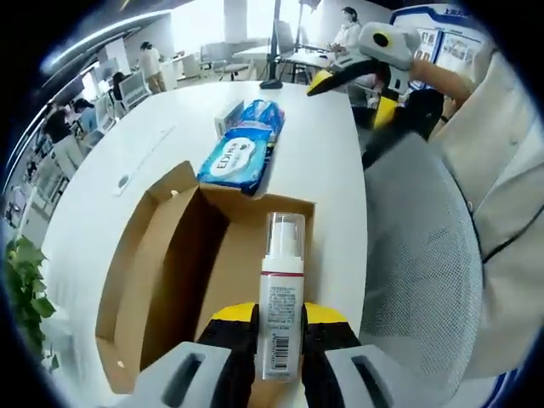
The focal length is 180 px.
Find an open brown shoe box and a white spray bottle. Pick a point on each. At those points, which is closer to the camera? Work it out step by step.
Open brown shoe box: pixel (170, 280), depth ≈ 17.6 cm
White spray bottle: pixel (282, 297), depth ≈ 10.1 cm
Compare the depths: 10.1 < 17.6
Answer: white spray bottle
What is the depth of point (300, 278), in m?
0.107
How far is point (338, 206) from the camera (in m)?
0.315
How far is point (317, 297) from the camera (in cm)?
23.9
